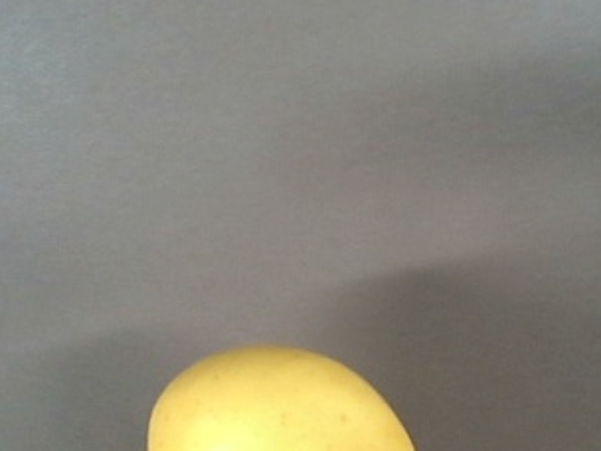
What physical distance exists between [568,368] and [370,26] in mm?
126

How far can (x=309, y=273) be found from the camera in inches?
9.58

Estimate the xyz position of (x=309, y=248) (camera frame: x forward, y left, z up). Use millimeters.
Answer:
(242, -3, -8)

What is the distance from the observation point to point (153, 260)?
0.244 meters

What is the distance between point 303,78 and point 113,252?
79mm

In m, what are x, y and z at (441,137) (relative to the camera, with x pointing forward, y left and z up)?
(0.235, -0.043, 0.026)

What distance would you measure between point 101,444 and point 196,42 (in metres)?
0.133

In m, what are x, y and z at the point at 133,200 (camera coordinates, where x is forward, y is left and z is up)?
(0.241, 0.051, 0.007)

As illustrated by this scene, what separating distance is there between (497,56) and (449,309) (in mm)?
78

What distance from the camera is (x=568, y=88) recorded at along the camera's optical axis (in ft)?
0.761

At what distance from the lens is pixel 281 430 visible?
0.148 meters

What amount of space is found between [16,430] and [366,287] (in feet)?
0.414

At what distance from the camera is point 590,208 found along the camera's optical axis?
0.779 ft

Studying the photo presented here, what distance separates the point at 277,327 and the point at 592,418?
111 millimetres

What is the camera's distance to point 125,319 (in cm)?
24.7

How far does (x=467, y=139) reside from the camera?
0.235 meters

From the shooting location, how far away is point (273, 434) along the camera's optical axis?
0.484 ft

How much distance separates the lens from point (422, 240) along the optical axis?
9.47 inches
